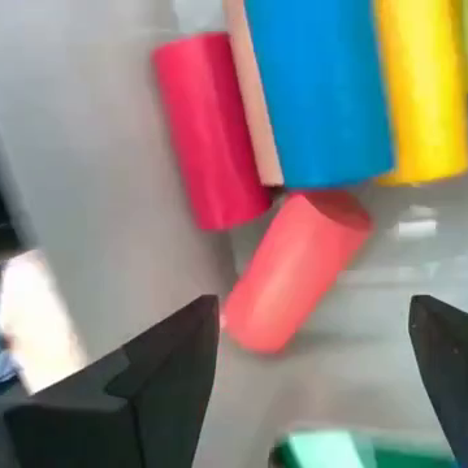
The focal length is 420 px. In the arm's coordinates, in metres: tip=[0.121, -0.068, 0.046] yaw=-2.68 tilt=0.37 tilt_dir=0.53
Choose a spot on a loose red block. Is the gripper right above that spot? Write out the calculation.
Loose red block: at (294, 271)
Spot straight below the gripper: (344, 264)
Offset right in the picture ≈ -0.015 m
Offset up in the picture ≈ -0.003 m
Picture right, in the arm's axes = (cos(yaw), sin(yaw)) = (cos(-2.68), sin(-2.68)) = (-0.895, -0.445)
Picture up, in the arm's axes = (-sin(yaw), cos(yaw)) = (0.445, -0.895)
Move = offset right × picture right + offset up × picture up = -0.015 × (-0.895, -0.445) + (-0.003) × (0.445, -0.895) = (0.012, 0.009) m
Target = tip + move = (0.121, -0.068) + (0.012, 0.009) = (0.133, -0.059) m
Length of the move = √(0.012² + 0.009²) = 0.015 m
Lined up (within 0.02 m)? 0.015 < 0.02, so yes
